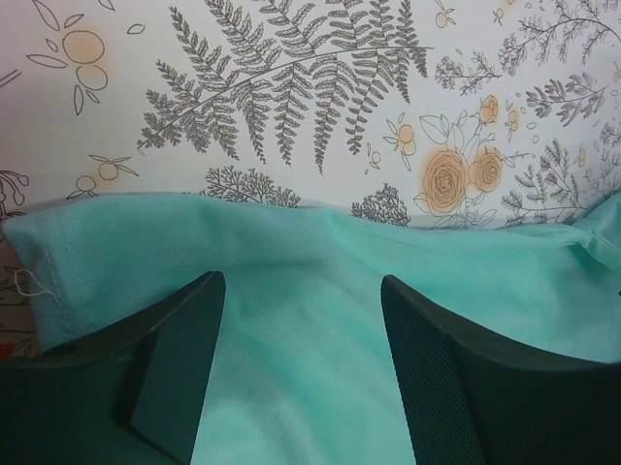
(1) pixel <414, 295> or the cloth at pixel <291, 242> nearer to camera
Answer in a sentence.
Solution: Pixel <414, 295> is closer.
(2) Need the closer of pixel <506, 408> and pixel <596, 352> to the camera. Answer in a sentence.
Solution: Pixel <506, 408> is in front.
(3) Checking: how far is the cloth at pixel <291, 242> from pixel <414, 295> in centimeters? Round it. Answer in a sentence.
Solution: That's roughly 7 centimeters.
